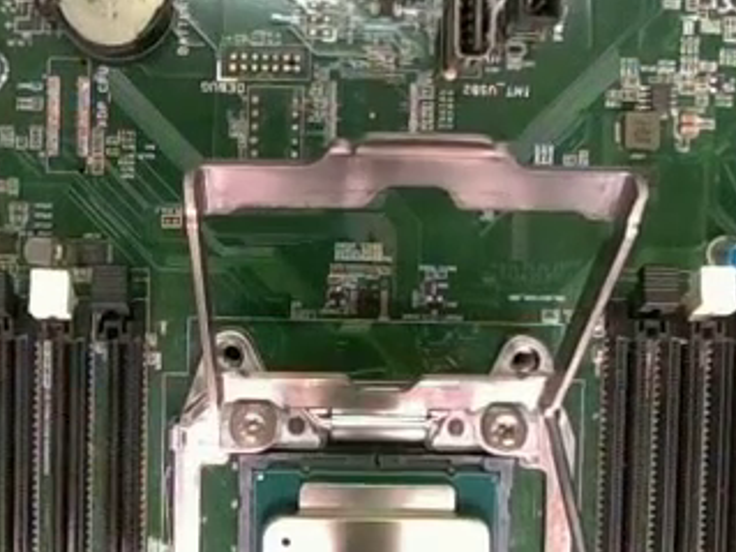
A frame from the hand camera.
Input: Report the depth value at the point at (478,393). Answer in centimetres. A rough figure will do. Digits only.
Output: 17
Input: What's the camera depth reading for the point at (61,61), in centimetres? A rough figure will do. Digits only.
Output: 17
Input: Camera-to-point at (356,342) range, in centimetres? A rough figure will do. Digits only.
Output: 18
